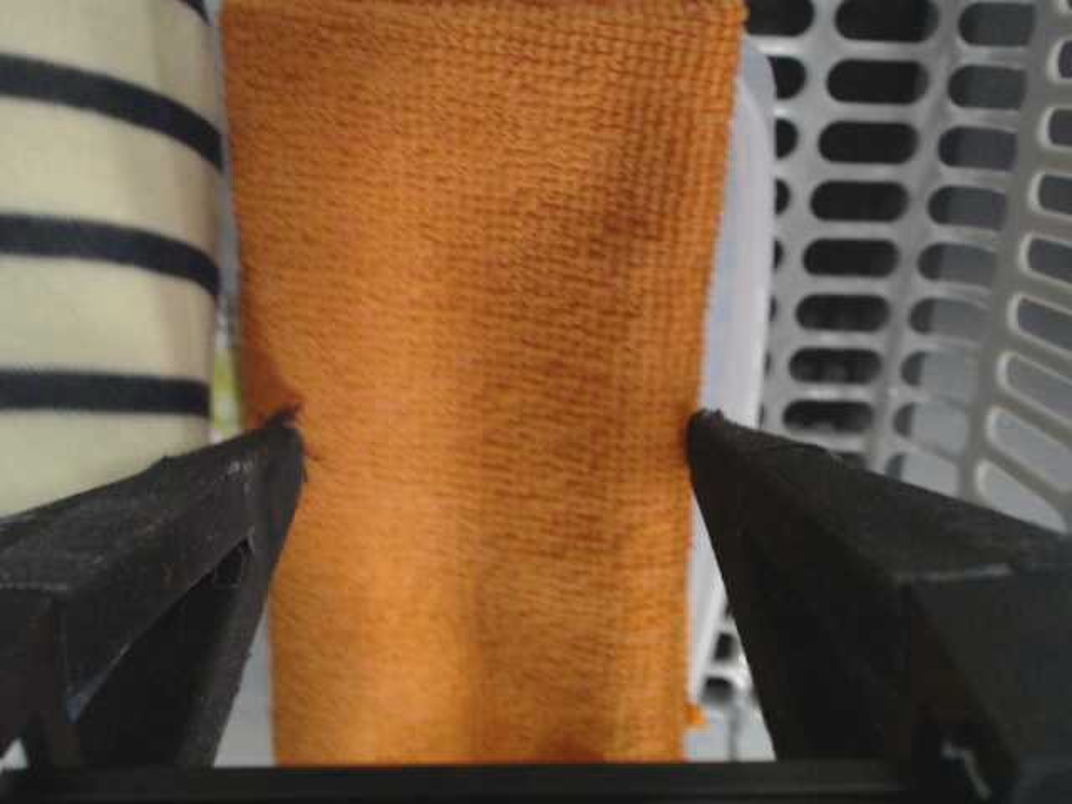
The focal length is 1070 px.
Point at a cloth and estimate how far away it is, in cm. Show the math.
Location: (484, 283)
Edge pixels: (245, 382), (699, 382)
Size in the image = 699 - 245 = 454 px
Real size ~ 6.5 cm
Depth = focal length * real size / size in the image = 1070 * 6.5 / 454 = 15.3 cm
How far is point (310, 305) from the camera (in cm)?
14.7
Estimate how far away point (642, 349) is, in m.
0.144
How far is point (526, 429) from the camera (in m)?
0.150
